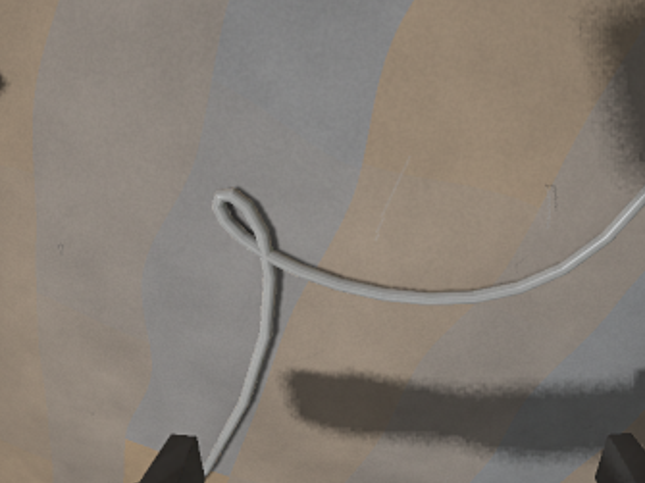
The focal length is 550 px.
In this image, the depth of the spot at pixel (468, 2) is roughly 4 inches.
The z-distance from the camera to the spot at pixel (357, 204) is 5 inches.
The spot at pixel (384, 462) appears at a camera distance of 7 inches.
The spot at pixel (178, 293) lies at roughly 6 inches from the camera.
Measured point to point, the spot at pixel (468, 2) and the spot at pixel (384, 462) are 6 inches apart.
The spot at pixel (516, 60) has a depth from the camera of 4 inches.
The spot at pixel (216, 4) is at a depth of 4 inches.
